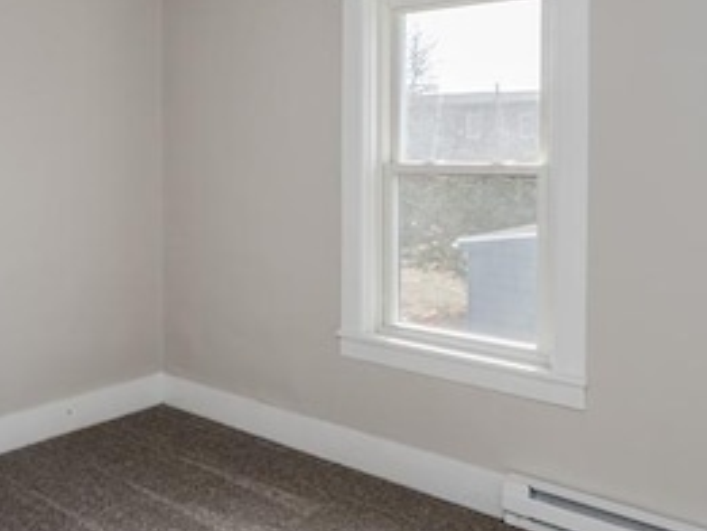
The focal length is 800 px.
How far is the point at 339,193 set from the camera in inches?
140

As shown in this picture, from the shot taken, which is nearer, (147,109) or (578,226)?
(578,226)

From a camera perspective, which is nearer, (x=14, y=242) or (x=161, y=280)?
(x=14, y=242)

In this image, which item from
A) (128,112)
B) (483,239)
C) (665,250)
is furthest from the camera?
(128,112)

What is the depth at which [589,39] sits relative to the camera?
2830 millimetres

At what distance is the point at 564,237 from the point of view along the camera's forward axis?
9.77ft

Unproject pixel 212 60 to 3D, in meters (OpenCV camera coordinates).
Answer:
(-0.72, -1.04, 3.91)

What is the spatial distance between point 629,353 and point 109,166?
2.54m

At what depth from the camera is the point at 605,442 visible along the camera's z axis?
9.92 feet

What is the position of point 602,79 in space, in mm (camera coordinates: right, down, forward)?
(851, -655, 2838)

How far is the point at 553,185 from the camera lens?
3003 mm

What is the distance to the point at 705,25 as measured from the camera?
2641mm

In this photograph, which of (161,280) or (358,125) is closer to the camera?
(358,125)

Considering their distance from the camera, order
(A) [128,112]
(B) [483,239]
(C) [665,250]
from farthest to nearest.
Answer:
1. (A) [128,112]
2. (B) [483,239]
3. (C) [665,250]

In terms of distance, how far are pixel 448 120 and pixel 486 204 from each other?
0.38 m

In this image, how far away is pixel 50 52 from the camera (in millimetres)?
3594

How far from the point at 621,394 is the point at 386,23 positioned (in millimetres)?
1720

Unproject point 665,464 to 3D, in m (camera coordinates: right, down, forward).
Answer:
(1.01, 0.63, 2.92)

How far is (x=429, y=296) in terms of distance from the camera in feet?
11.5

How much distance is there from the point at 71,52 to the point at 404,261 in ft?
6.19

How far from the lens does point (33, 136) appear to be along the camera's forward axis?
3.59 m

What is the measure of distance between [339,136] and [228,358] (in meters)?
1.31

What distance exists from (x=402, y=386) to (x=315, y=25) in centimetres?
161
